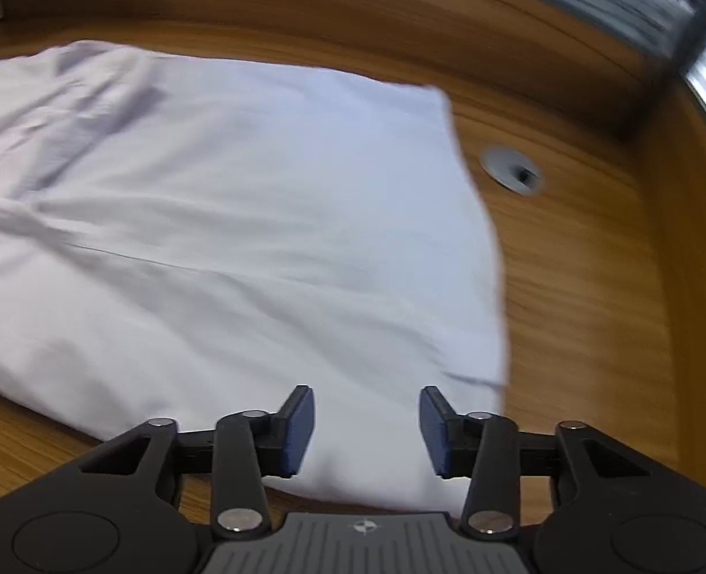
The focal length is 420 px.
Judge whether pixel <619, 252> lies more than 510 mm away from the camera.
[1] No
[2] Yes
1

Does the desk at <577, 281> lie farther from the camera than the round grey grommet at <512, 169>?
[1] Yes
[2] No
2

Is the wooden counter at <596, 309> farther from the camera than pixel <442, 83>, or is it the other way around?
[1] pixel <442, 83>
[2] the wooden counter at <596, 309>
1

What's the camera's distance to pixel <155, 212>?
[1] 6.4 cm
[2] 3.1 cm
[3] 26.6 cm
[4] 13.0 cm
3

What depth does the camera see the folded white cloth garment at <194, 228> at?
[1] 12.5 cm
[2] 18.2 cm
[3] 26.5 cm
3

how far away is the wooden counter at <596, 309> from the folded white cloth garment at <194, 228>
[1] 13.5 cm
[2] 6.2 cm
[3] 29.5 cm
3

